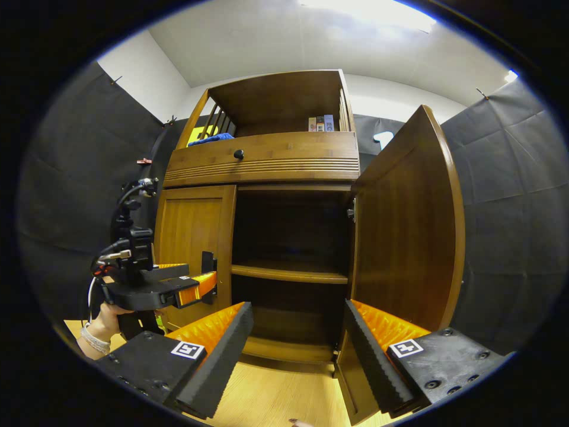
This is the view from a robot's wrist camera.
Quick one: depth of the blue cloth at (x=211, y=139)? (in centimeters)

It's roughly 56 centimeters from the lens.

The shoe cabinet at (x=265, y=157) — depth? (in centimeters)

The depth is 44 centimeters.

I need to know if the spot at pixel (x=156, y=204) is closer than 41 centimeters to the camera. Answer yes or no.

No.

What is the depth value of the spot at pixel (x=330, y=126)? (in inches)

The depth is 26 inches.

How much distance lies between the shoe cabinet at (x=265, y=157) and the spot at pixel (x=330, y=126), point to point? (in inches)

About 16 inches.

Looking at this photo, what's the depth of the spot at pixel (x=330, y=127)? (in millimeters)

Roughly 666 millimeters.

